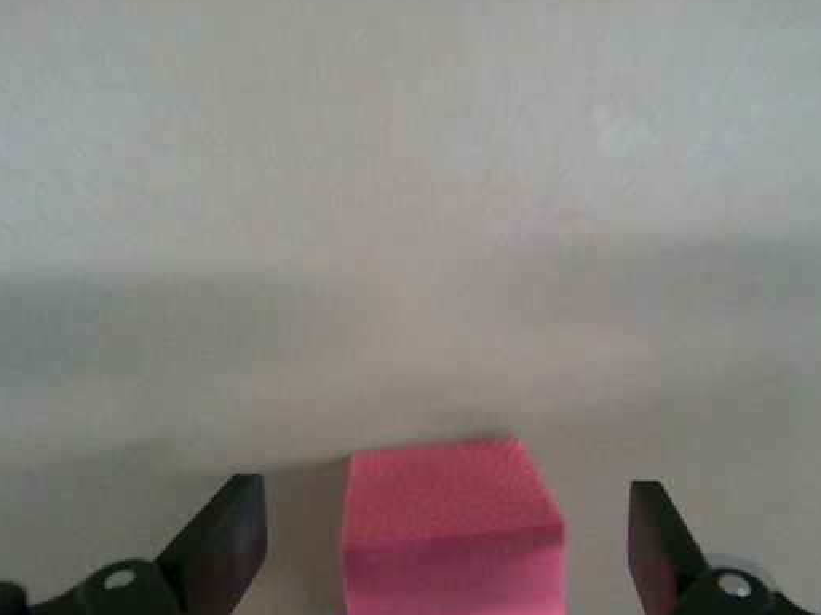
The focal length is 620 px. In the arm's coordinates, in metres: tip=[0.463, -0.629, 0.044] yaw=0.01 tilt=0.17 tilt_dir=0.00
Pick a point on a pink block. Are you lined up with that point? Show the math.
Pink block: pixel (452, 542)
Spot straight below the gripper: (447, 507)
Gap right in the image ≈ 0.000 m
Gap up in the image ≈ -0.004 m
Image right, in the arm's axes = (cos(yaw), sin(yaw)) = (cos(0.01), sin(0.01)) = (1.000, 0.010)
Image up, in the arm's axes = (-sin(yaw), cos(yaw)) = (-0.010, 1.000)
Move = gap right × image right + gap up × image up = 0.000 × (1.000, 0.010) + (-0.004) × (-0.010, 1.000) = (0.000, -0.004) m
Goal = tip + move = (0.463, -0.629) + (0.000, -0.004) = (0.463, -0.633) m
Distance to move = √(0.000² + (-0.004)²) = 0.004 m
Lined up (within 0.02 m)? 0.004 < 0.02, so yes
